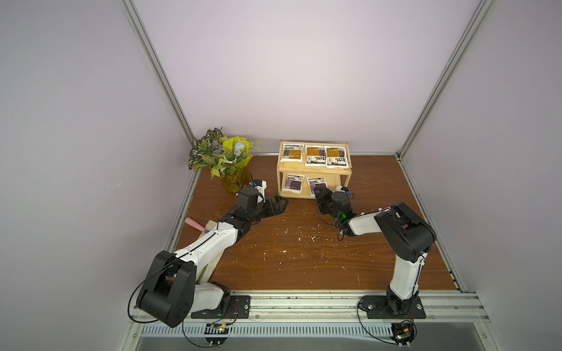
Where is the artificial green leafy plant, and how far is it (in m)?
(213, 151), 1.019 m
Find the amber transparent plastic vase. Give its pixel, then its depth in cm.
(233, 179), 107.9 cm
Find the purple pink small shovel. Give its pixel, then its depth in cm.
(194, 224), 94.6 cm
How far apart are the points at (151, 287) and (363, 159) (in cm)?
113.0
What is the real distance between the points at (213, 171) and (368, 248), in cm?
72.0
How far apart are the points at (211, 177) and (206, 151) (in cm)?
13.7
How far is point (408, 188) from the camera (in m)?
1.092
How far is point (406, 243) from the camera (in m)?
0.503
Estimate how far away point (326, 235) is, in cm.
92.1
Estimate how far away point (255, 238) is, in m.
0.924
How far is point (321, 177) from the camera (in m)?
1.088
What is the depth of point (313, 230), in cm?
94.3
